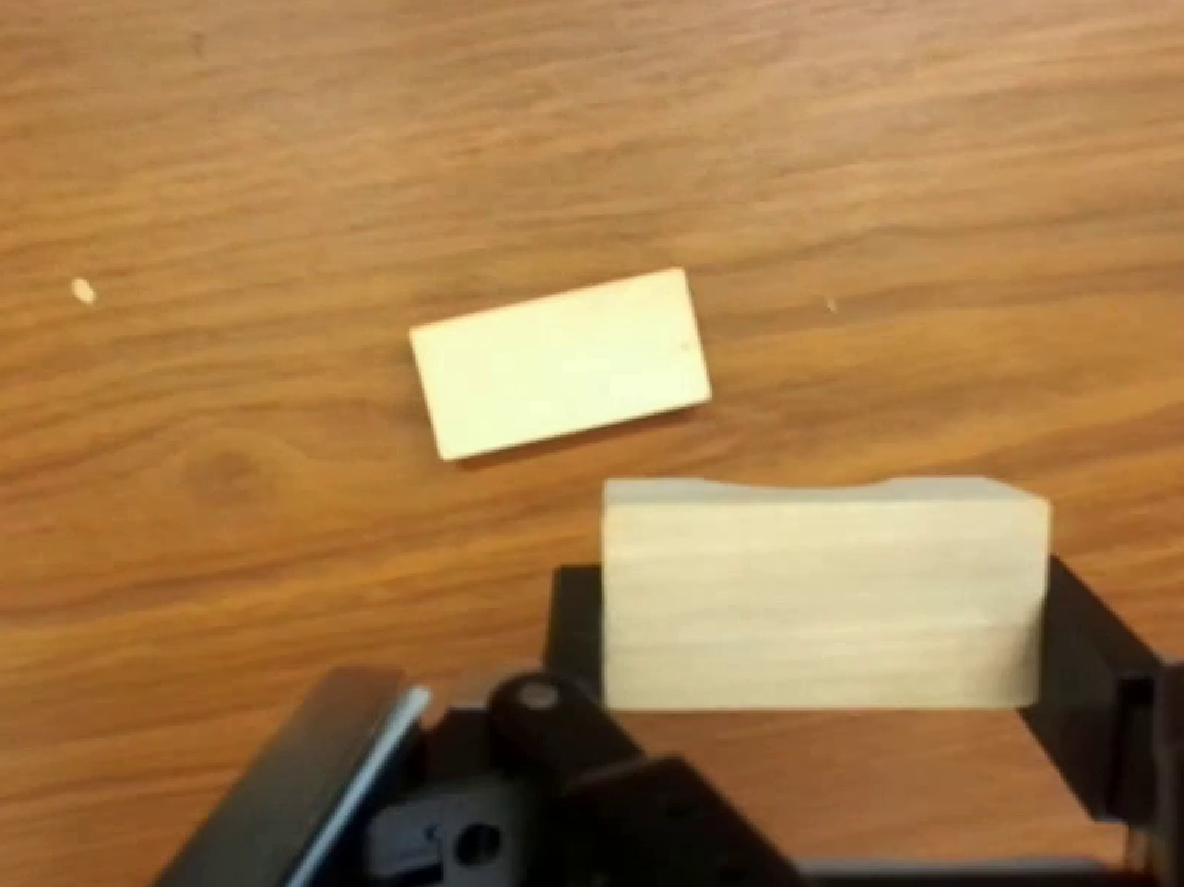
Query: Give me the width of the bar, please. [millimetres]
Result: about 30 mm
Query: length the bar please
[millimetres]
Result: about 60 mm
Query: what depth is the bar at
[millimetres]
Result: about 232 mm
